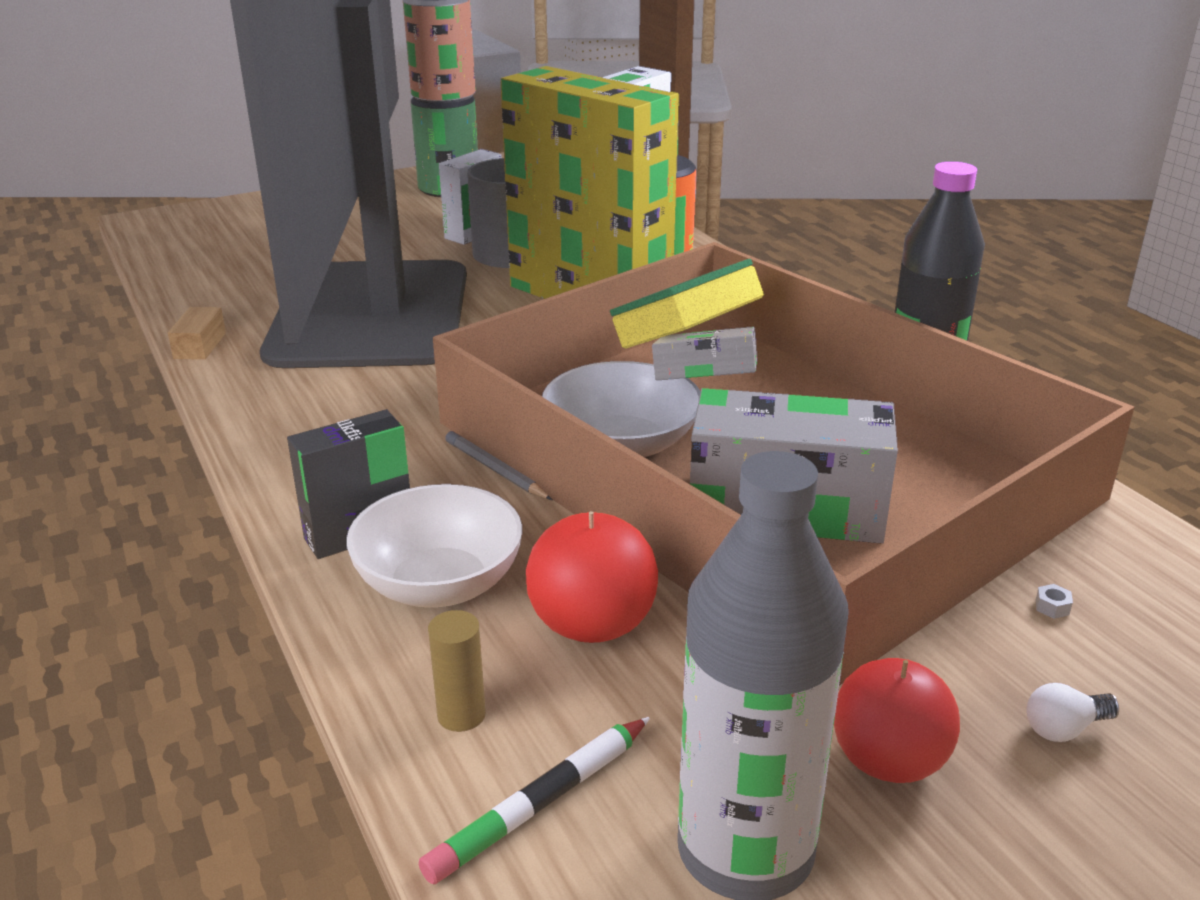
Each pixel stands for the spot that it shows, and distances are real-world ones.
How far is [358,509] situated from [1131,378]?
1.997 metres

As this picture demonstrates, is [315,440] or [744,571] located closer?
[744,571]

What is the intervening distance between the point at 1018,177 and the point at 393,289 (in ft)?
8.557

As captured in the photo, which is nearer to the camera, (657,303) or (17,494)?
(657,303)

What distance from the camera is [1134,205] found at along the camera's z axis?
3.199m

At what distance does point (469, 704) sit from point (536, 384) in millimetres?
391

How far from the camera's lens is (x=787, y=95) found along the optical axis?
3.112 m

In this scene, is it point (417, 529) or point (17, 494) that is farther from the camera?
point (17, 494)

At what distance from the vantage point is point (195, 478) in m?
2.038

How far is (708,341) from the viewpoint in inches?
32.57

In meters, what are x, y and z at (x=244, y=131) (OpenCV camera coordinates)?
(-0.970, -0.869, 3.193)

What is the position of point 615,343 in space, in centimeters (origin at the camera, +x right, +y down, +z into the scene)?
(1.3, -9.2, 101.2)

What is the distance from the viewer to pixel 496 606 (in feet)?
2.391

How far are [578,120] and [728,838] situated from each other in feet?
2.197

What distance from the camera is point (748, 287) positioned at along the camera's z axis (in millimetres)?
932

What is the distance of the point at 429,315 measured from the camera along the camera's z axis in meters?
1.074

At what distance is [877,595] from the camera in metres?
0.653
